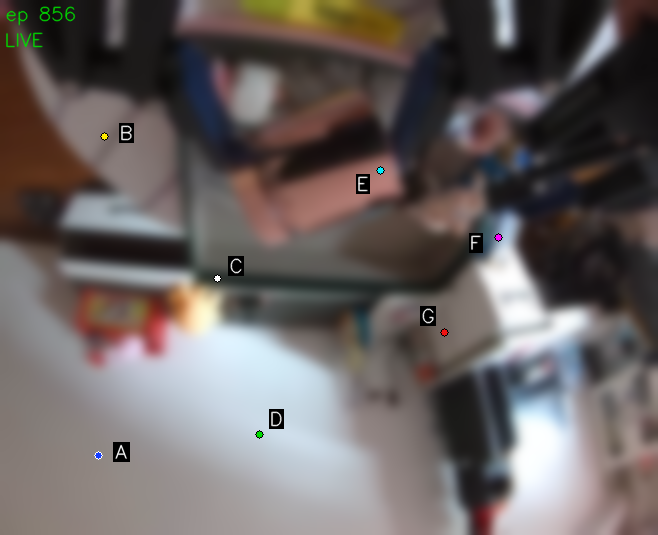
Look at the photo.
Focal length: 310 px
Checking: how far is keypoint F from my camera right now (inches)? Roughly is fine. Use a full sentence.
Relative to the camera, keypoint F sits at a depth of 7 inches.
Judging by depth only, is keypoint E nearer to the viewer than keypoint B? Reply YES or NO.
YES
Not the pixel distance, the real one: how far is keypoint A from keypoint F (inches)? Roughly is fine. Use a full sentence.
distance from keypoint A to keypoint F is roughly 54 inches
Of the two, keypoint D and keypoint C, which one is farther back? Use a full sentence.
Comparing keypoint D with keypoint C, the object at greater depth is keypoint D.
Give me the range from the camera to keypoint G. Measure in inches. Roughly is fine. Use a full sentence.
Seen from the camera, keypoint G lies at a depth of 47 inches.
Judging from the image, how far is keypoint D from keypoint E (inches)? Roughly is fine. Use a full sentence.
The vector from keypoint D to keypoint E has a length of 47 inches.
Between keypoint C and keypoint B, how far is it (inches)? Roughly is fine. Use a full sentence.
The segment joining keypoint B and keypoint C has a length of 7 inches.
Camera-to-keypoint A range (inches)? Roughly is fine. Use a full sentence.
The z-distance from the camera to keypoint A is 31 inches.
